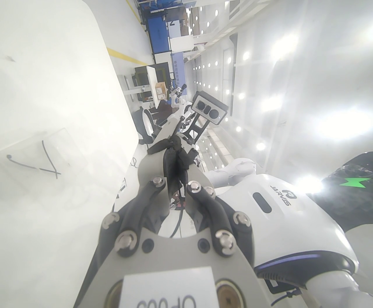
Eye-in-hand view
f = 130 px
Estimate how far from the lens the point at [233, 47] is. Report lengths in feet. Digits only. 16.5
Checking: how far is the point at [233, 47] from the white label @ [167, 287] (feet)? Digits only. 22.2
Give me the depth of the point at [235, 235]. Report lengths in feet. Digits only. 0.2
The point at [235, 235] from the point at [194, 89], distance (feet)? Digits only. 23.9
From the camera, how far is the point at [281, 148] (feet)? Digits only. 13.3
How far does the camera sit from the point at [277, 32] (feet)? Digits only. 11.5
